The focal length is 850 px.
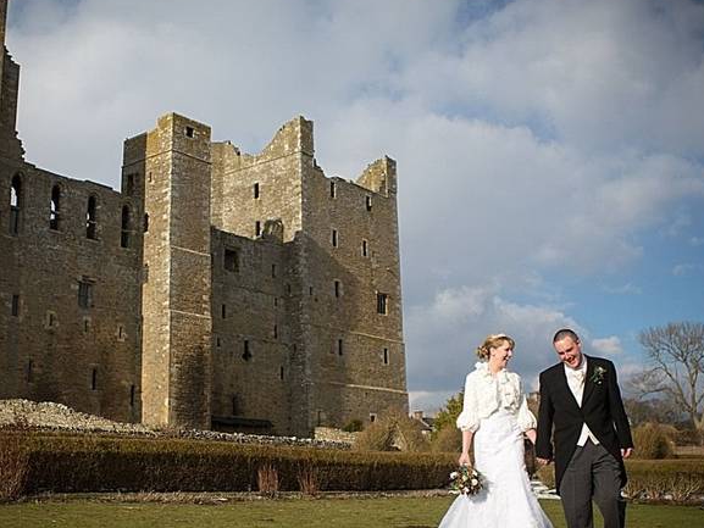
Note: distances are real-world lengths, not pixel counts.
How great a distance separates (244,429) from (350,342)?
9.29 metres

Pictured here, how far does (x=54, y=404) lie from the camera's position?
88.7ft

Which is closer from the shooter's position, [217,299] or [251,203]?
[217,299]

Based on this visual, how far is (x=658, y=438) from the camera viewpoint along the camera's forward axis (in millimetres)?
25768

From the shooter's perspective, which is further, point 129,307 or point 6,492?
point 129,307

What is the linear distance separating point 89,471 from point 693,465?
41.6ft

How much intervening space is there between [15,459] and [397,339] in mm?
36526

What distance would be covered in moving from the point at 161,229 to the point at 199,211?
2018 mm

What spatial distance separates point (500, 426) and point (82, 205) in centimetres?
2895

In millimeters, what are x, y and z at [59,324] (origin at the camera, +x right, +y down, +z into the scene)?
(-11232, 2341, 31842)

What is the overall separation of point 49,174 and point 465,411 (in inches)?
1110

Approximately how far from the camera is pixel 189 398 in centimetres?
3438

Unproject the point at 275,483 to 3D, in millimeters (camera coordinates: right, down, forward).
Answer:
(-1589, 4528, 17370)

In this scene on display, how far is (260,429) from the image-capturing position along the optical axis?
39.5 metres

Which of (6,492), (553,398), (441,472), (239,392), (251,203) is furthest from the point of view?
(251,203)

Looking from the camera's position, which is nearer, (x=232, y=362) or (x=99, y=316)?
(x=99, y=316)

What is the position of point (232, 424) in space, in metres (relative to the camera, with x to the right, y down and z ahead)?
(-5.41, 7.28, 37.99)

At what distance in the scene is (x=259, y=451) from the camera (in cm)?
1866

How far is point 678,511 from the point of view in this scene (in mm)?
15825

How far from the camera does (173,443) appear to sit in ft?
55.3

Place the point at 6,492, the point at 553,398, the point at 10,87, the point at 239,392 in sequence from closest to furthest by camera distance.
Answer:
the point at 553,398 → the point at 6,492 → the point at 10,87 → the point at 239,392

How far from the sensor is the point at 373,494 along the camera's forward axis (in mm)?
20218

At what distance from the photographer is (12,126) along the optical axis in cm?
3142
